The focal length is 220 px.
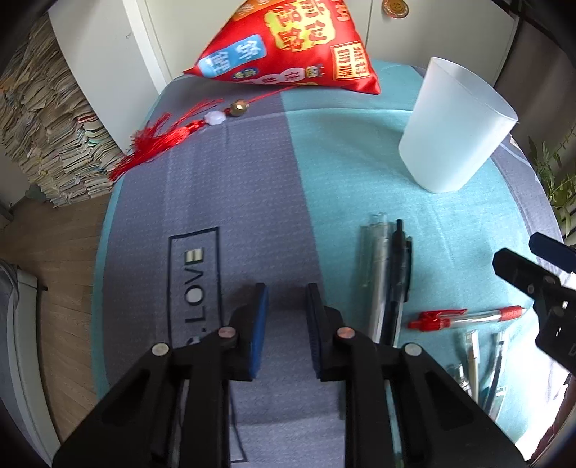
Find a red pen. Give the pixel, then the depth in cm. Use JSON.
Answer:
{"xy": [468, 317], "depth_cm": 11.2}

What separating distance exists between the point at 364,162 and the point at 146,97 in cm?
58.2

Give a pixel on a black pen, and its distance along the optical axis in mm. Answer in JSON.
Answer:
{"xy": [394, 277], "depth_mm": 123}

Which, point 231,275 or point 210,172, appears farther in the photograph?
point 210,172

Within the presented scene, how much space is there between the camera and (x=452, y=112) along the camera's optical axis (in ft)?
0.310

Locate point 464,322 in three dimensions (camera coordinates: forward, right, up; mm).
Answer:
(111, 124, -62)

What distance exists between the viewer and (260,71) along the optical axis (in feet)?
0.547

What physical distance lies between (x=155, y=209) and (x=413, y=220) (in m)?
0.200

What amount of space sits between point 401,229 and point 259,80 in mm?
193

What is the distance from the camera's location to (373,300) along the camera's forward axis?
12.2 cm

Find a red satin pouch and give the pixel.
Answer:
(288,43)

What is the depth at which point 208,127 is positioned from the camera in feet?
0.627

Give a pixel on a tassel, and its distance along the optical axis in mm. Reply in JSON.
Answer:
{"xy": [162, 140], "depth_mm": 176}

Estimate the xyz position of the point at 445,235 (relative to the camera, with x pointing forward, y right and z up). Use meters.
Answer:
(0.140, 0.121, 0.000)

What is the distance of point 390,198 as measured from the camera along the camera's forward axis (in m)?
0.154

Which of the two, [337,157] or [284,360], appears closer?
[284,360]

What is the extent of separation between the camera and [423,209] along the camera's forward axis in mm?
150

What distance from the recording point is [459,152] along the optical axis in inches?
4.37

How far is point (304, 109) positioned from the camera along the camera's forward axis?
0.647 ft

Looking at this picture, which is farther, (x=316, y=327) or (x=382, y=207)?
(x=382, y=207)

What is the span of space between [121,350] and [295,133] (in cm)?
22.7

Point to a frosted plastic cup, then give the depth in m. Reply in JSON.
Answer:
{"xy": [455, 126], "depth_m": 0.099}
